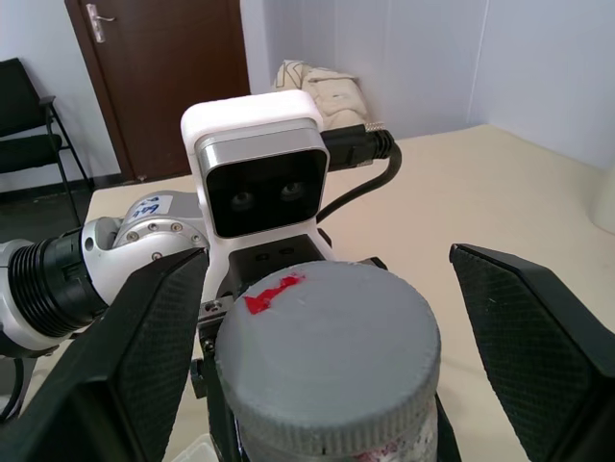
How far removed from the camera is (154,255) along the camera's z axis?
0.681 ft

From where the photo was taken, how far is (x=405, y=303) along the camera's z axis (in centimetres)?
8.4

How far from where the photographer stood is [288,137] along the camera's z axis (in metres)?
0.121

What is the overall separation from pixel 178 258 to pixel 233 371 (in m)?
0.028

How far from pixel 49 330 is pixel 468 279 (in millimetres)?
228

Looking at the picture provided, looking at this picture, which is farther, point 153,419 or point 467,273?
point 467,273

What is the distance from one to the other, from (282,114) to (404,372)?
0.087m

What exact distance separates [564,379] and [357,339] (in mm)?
35

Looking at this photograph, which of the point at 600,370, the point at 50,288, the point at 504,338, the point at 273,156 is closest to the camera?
the point at 600,370

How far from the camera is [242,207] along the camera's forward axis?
0.133 metres

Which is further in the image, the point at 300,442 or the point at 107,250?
the point at 107,250

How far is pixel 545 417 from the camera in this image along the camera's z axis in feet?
0.216

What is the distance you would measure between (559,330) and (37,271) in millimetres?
236

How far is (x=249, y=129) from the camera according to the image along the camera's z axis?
12.1cm

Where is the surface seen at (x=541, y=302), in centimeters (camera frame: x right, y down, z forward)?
(4.3, 1.3, 6.7)

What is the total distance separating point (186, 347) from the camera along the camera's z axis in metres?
0.079

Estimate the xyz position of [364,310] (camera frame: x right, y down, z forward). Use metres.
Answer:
(0.013, 0.017, 0.081)

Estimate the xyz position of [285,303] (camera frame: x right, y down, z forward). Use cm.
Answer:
(-0.4, 1.6, 8.4)

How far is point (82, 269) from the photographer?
20.7 centimetres

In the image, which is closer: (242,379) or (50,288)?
(242,379)

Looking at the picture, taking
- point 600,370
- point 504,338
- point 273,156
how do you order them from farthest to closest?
point 273,156 > point 504,338 > point 600,370

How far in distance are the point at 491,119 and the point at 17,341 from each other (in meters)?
0.877

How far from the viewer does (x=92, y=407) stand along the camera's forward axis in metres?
0.054
